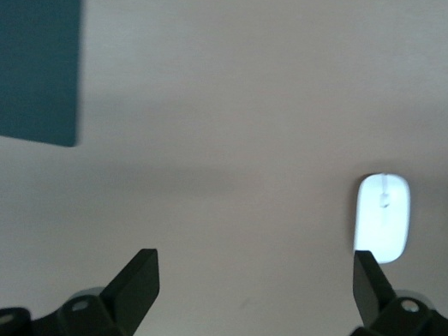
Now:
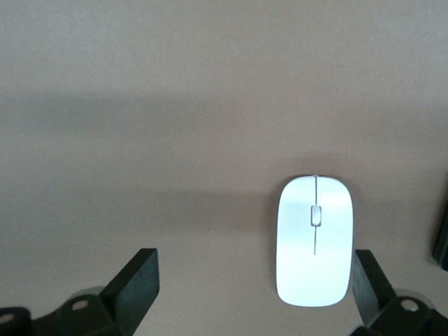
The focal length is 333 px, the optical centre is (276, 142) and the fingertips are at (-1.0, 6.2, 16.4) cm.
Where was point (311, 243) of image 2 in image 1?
[381, 218]
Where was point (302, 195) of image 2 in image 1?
[375, 187]
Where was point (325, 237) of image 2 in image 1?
[390, 214]
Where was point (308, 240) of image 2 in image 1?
[379, 216]
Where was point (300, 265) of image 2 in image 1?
[373, 232]
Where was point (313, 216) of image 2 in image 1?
[381, 200]
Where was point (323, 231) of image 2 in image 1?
[389, 210]
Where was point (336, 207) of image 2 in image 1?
[397, 194]
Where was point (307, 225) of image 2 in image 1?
[378, 206]
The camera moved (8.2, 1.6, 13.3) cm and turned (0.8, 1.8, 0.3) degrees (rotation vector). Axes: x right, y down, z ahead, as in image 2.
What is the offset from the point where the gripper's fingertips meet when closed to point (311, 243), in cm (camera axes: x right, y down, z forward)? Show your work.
Match in image 1: (381, 218)
Lens distortion: small
With the camera's turn undone = (381, 218) rotated by (-0.8, -1.8, -0.3) degrees = (370, 222)
Disparity in x = 370 - 311 = 59 px
Pixels from centre = 370 - 276 = 94 px
Depth = (focal length · move right - pixels from centre · move ahead) / disparity = (333 · 8.2 - 94 · 13.3) / 59 = (2730.6 - 1250.2) / 59 = 1480.4 / 59 = 25.1 cm
Right of the camera = (x - centre x) · depth / focal length = (311 - 276) · 25.1 / 333 = 2.6 cm
Down from the camera = (y - centre y) · depth / focal length = (243 - 142) · 25.1 / 333 = 7.6 cm
From the fingertips = (right, down, depth) - fingertips = (2.6, 7.6, 25.1) - (-1.0, 6.2, 16.4) = (3.6, 1.4, 8.7) cm
If I closed now, would that point be between the fingertips? no
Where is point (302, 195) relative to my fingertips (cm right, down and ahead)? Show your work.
Match in image 1: (375, 187)
Lens distortion: small
With the camera's turn undone = (375, 187) rotated by (-0.8, -1.8, -0.3) degrees = (364, 191)
Disparity in x = 364 - 302 = 62 px
Pixels from centre = 364 - 276 = 88 px
Depth = (focal length · move right - pixels from centre · move ahead) / disparity = (333 · 8.2 - 88 · 13.3) / 62 = (2730.6 - 1170.4) / 62 = 1560.2 / 62 = 25.2 cm
Right of the camera = (x - centre x) · depth / focal length = (302 - 276) · 25.2 / 333 = 2.0 cm
Down from the camera = (y - centre y) · depth / focal length = (195 - 142) · 25.2 / 333 = 4.0 cm
From the fingertips = (right, down, depth) - fingertips = (2.0, 4.0, 25.2) - (-1.0, 6.2, 16.4) = (3.0, -2.2, 8.8) cm
If I closed now, would that point be between the fingertips? no
